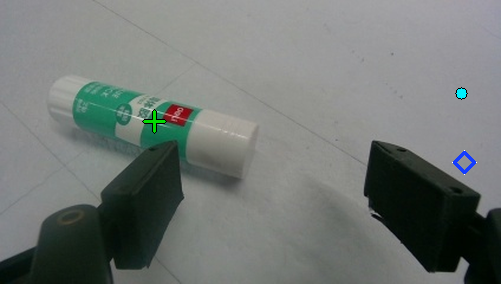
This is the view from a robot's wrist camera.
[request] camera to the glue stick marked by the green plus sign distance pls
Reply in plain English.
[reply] Along the camera's viewing axis, the glue stick marked by the green plus sign is 4.3 inches out.
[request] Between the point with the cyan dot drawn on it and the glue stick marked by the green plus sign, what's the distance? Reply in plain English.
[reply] From the point with the cyan dot drawn on it to the glue stick marked by the green plus sign it is 7.2 inches.
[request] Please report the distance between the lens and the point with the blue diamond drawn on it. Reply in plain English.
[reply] The distance from the camera to the point with the blue diamond drawn on it is 5.3 inches.
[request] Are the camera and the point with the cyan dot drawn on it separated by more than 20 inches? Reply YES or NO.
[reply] NO
